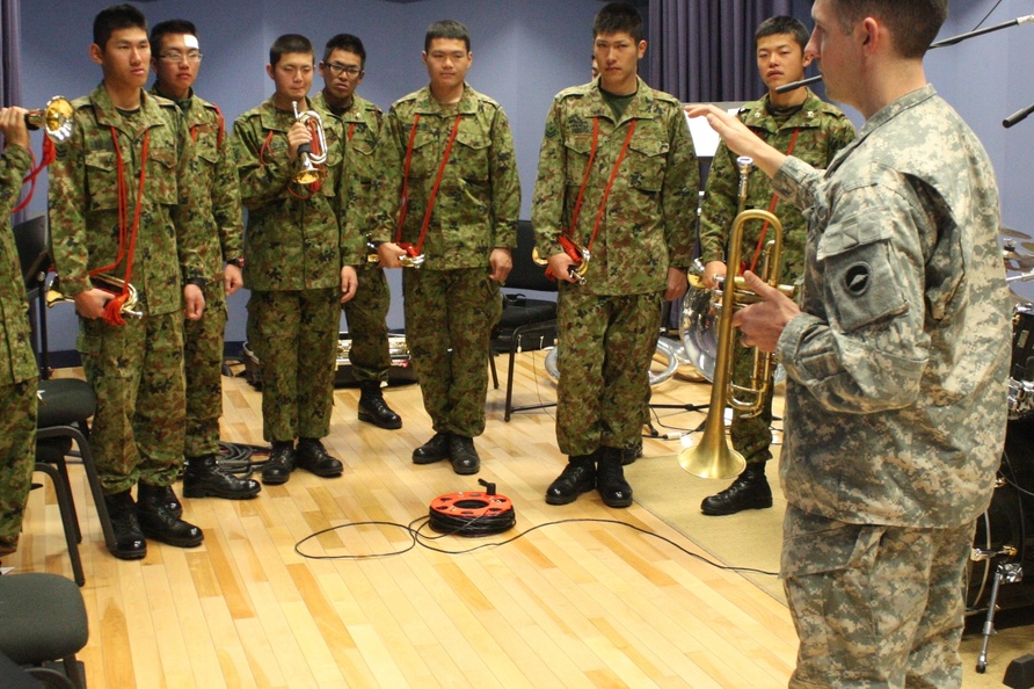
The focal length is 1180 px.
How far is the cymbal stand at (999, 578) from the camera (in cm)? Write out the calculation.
Opposite edges: (980, 549), (985, 672)
Physical size ≈ 34.7 cm
Size in the image = sqrt((985 - 980)^2 + (672 - 549)^2) = 123 px
Distance from the camera = focal length * physical size / size in the image = 1180 * 34.7 / 123 = 332.9 cm
